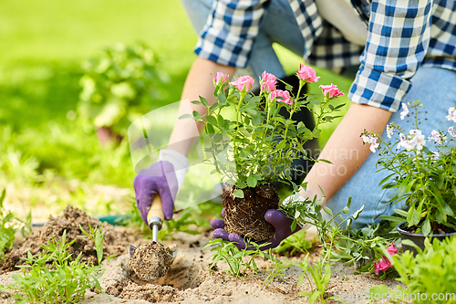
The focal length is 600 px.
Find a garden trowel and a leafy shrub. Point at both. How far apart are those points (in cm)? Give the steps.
Garden trowel: at (155, 250), depth ≈ 112.8 cm
Leafy shrub: at (119, 86), depth ≈ 191.2 cm
Difference in the image plane ≈ 44.4 cm
Depth difference = 191.2 − 112.8 = 78.4 cm
Total distance = √(difference in the image plane² + depth difference²) = √(44.4² + 78.4²) = 90.1 cm
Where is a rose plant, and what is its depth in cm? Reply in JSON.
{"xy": [259, 141], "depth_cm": 102.6}
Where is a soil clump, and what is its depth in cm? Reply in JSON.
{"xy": [250, 211], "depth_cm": 108.6}
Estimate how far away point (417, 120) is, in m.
1.260
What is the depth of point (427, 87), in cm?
130.4
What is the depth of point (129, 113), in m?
1.931
